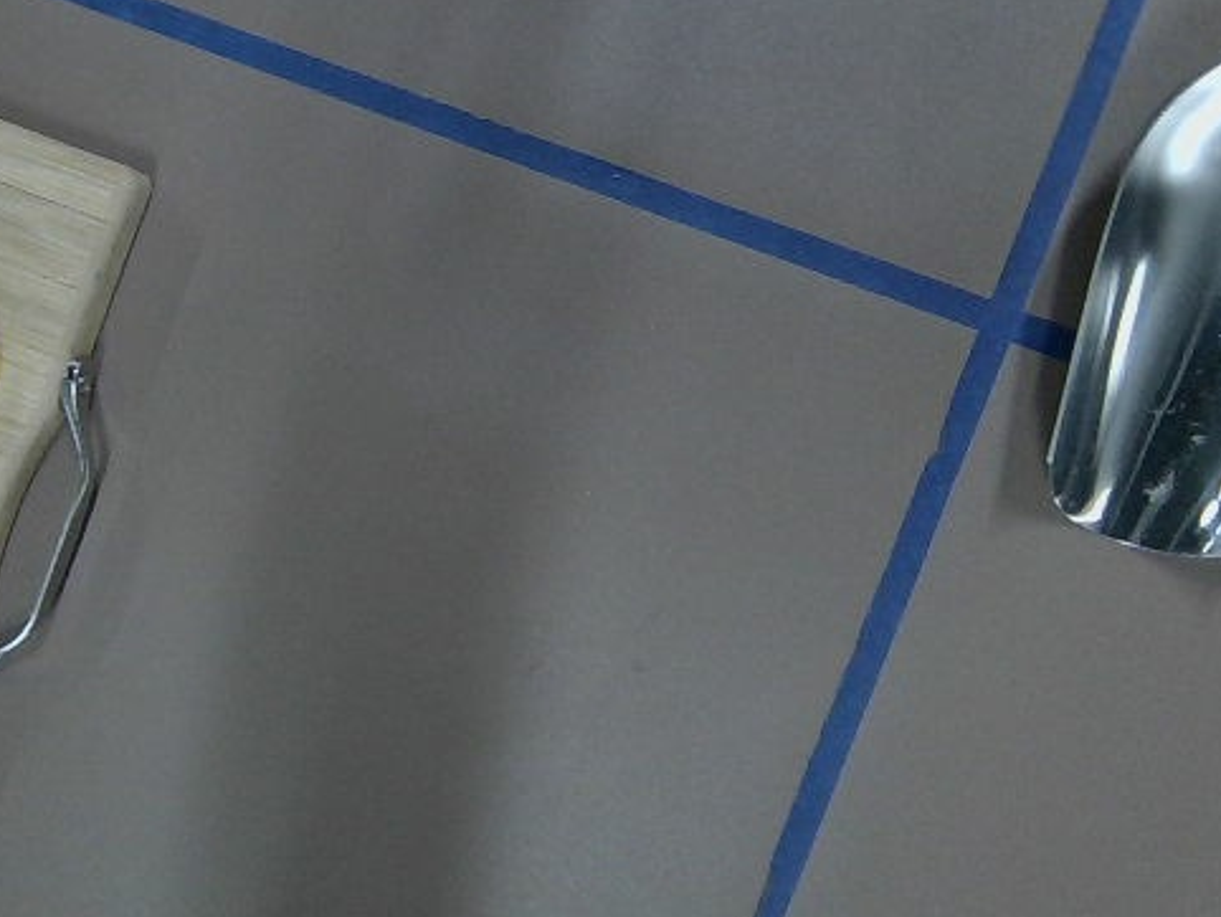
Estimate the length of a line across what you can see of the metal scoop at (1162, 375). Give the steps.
Physical size ≈ 12.2 cm
Edge pixels: (1162, 112), (1162, 550)
Size in pixels = 550 − 112 = 438 px
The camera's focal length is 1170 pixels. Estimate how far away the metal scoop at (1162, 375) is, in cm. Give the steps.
Distance = focal length × physical size ÷ size in pixels = 1170 × 12.2 ÷ 438 = 32.6 cm
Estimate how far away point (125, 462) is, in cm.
37.2
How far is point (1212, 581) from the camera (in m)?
0.342
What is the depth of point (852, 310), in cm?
35.2
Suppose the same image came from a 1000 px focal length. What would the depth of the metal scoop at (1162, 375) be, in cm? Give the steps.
Distance = focal length × physical size ÷ size in pixels = 1000 × 12.2 ÷ 438 = 27.9 cm
